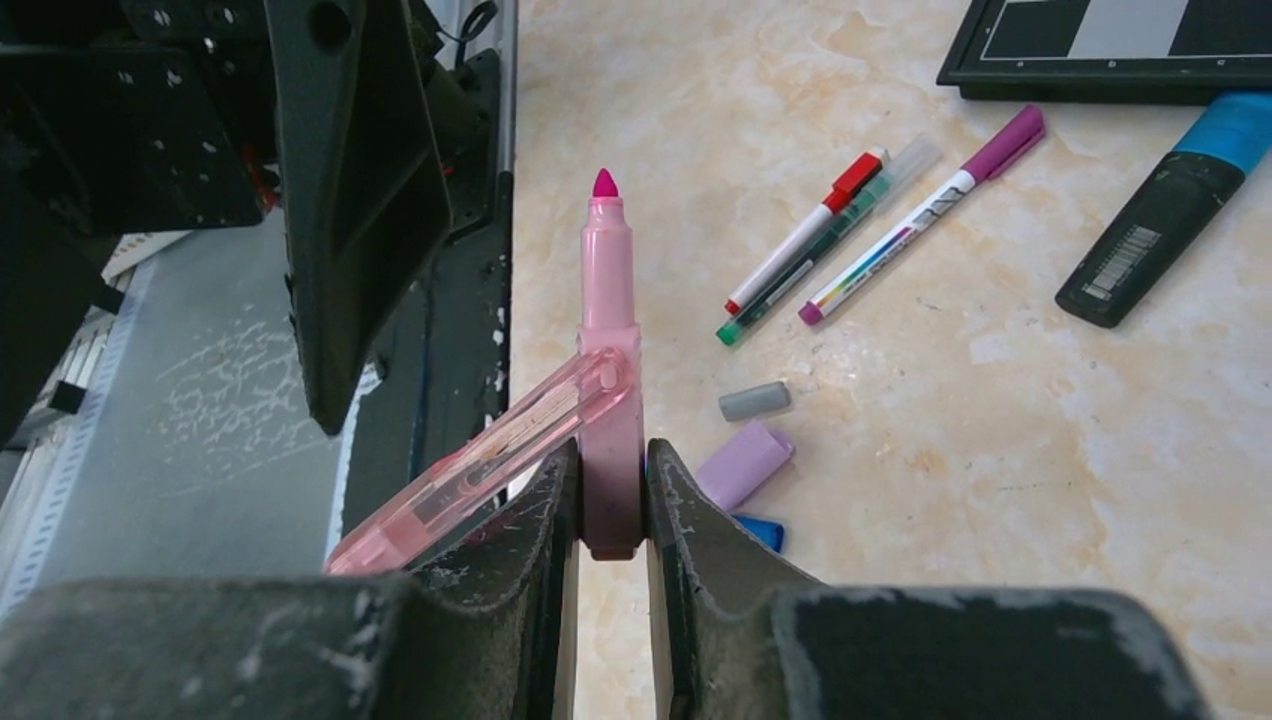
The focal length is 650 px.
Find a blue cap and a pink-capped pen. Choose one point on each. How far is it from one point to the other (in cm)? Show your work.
Blue cap: at (1230, 135), depth ~ 24.4 cm
Pink-capped pen: at (611, 438), depth ~ 12.5 cm
Offset across the image ~ 25.2 cm
Depth offset = 24.4 - 12.5 = 11.9 cm
Total distance = sqrt(offset across the image**2 + depth offset**2) = sqrt(25.2**2 + 11.9**2) = 27.9 cm
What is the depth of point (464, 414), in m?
0.39
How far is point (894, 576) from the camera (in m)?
0.25
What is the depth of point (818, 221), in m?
0.32
